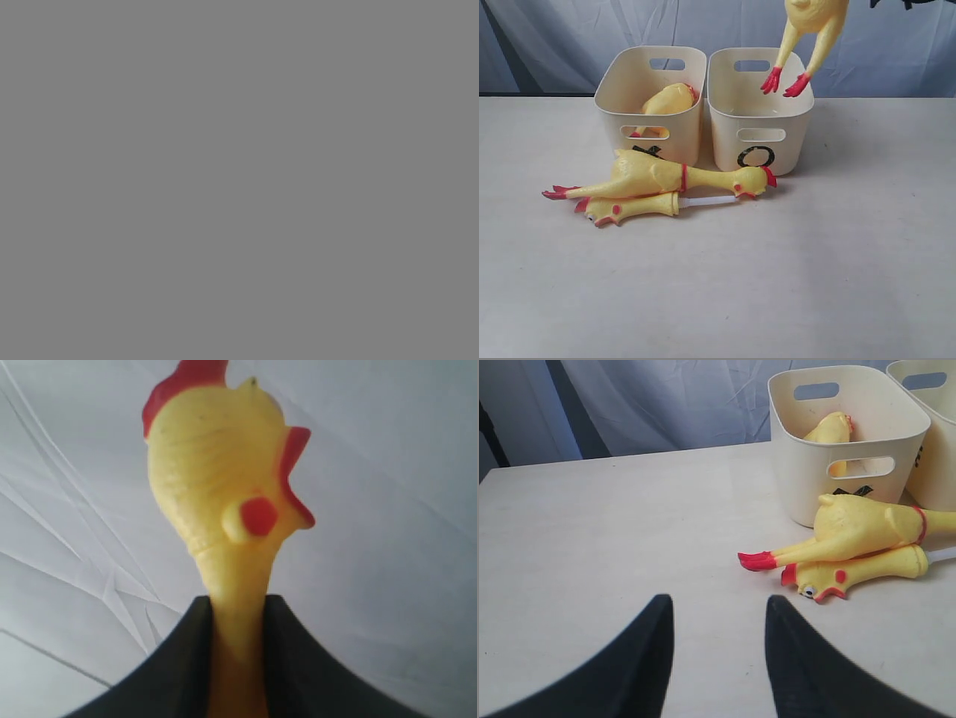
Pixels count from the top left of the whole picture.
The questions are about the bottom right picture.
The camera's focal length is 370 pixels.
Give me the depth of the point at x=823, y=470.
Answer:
44.6 centimetres
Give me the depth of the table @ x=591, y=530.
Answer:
56.5 centimetres
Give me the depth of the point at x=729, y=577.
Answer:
47.5 centimetres
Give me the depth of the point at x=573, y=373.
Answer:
88.5 centimetres
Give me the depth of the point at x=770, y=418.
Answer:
55.4 centimetres
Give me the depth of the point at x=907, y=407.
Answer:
49.3 centimetres
